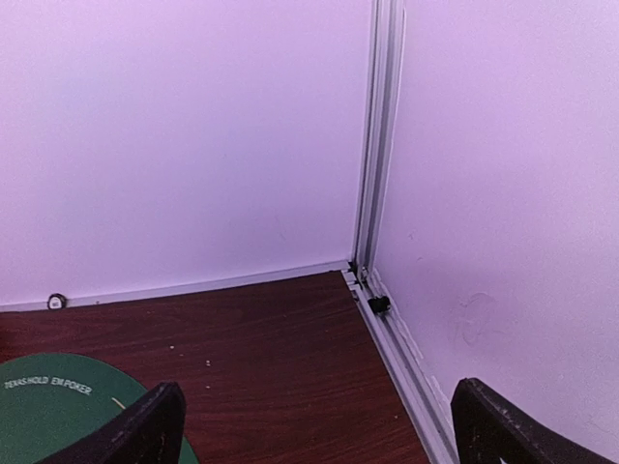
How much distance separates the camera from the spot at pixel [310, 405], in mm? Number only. 341
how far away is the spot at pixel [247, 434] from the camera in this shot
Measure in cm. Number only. 30.8
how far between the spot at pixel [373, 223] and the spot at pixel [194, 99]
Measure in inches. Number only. 12.1
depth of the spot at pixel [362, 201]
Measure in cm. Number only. 48.6
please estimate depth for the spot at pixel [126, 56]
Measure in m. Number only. 0.291
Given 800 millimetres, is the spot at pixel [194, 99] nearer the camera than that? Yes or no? Yes.
